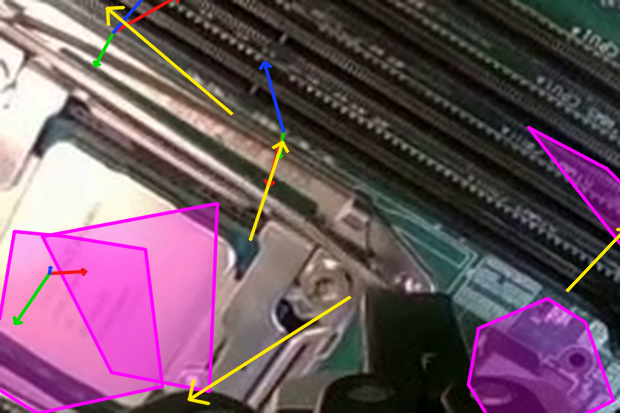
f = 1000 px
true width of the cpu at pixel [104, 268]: 39 millimetres
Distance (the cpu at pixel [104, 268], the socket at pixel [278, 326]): 33 millimetres
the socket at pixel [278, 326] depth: 176 millimetres
